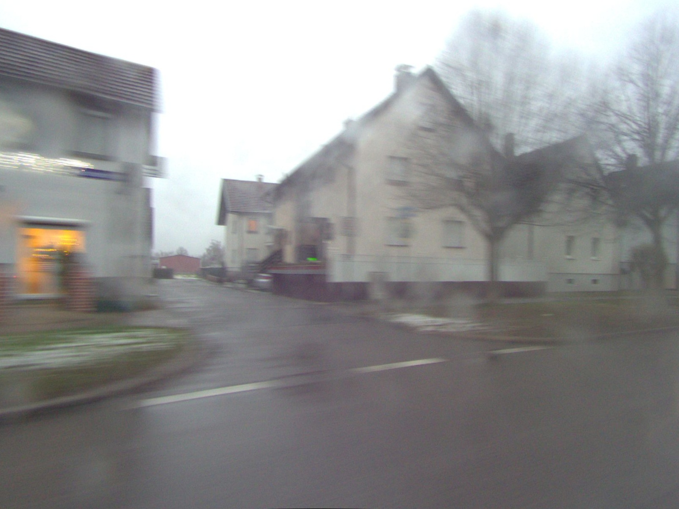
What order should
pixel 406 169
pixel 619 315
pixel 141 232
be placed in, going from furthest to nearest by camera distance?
pixel 406 169 > pixel 141 232 > pixel 619 315

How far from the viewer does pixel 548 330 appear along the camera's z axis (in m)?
9.29

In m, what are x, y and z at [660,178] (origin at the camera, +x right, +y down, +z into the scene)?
(12.80, -2.92, 17.33)

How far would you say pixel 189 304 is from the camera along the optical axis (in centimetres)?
1291

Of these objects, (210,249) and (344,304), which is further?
(210,249)

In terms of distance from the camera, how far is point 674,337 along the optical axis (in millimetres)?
9110

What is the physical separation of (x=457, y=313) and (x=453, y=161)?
4234 millimetres

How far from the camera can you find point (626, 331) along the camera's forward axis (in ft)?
33.7

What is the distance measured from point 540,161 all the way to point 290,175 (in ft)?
58.7

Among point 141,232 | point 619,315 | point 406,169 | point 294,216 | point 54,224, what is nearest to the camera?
point 619,315

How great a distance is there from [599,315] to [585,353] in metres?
4.36

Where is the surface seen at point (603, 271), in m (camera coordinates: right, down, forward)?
(16.89, 1.04, 27.59)

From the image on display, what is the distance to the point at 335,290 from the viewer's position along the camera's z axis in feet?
50.2

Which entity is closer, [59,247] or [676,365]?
[676,365]

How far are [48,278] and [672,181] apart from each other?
74.0 ft

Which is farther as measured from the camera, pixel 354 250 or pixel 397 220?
pixel 354 250

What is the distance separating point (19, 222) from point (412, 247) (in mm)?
15469

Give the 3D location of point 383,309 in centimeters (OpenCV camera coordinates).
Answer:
(119, 145, 1143)

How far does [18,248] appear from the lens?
11755 millimetres

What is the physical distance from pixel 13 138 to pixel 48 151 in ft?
2.90

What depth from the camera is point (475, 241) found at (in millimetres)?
21930

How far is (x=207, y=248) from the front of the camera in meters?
54.6

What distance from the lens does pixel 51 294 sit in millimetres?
12209
